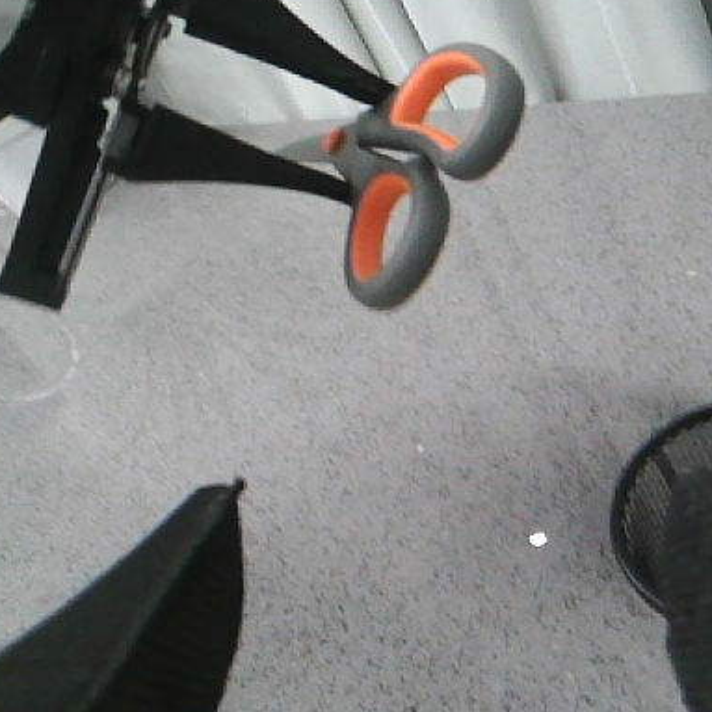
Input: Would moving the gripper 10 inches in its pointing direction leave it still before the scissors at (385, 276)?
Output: Nope
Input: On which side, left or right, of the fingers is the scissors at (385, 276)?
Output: Left
